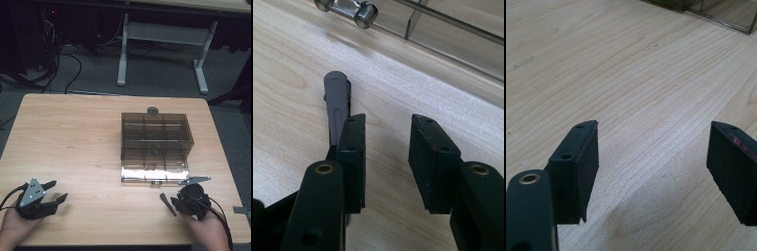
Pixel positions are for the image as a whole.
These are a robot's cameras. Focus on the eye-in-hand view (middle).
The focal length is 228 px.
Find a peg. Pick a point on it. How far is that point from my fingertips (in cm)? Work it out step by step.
Where the fingertips would meet: pixel (387, 138), depth ≈ 11.2 cm
Peg: pixel (337, 100), depth ≈ 11.7 cm
Forward = object depth - fingertip depth = 11.7 - 11.2 = 0.5 cm
Right of the fingertips ≈ -2.6 cm
Down from the fingertips ≈ -1.9 cm
Distance = √(forward² + right² + down²) = √(0.5² + (-2.6)² + (-1.9)²) = 3.3 cm
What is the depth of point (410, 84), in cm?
12.9
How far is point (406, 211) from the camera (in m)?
0.114
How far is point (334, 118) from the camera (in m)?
0.117
